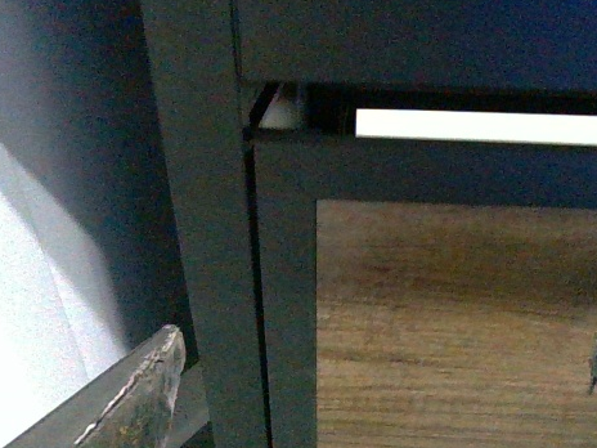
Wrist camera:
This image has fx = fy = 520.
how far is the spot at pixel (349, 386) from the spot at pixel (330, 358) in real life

~0.026 m

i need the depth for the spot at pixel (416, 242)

~0.245 m

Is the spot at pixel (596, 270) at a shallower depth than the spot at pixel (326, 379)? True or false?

True

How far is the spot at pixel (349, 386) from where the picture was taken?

~0.303 m

